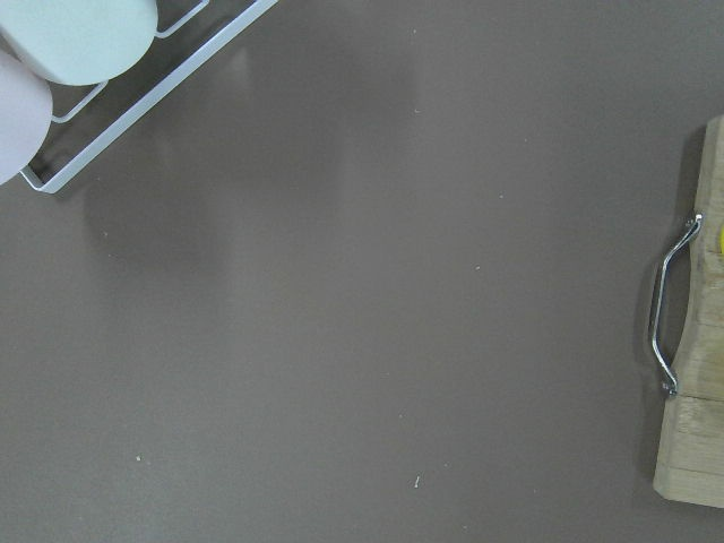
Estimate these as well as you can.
Estimate how far from the lens pixel <396, 517> is. [centimetres] Round it. Digits only. 34
For this image, determine the depth of pixel <606, 433>. [centimetres] Round it. Digits only. 33
Where along the depth axis is pixel <450, 378>, counting from the camera? [centimetres] Round it. Digits only. 34
Along the viewing direction, how far away is pixel <263, 369>? [centimetres] Round it. Digits only. 35
Find the depth of pixel <285, 352>. [centimetres] Round it. Digits only. 35
Q: distance between pixel <225, 380> and pixel <263, 369>? [centimetres] Round it. Digits only. 3
Could you estimate how far pixel <225, 380> is from the camera? [centimetres] Round it. Digits only. 35
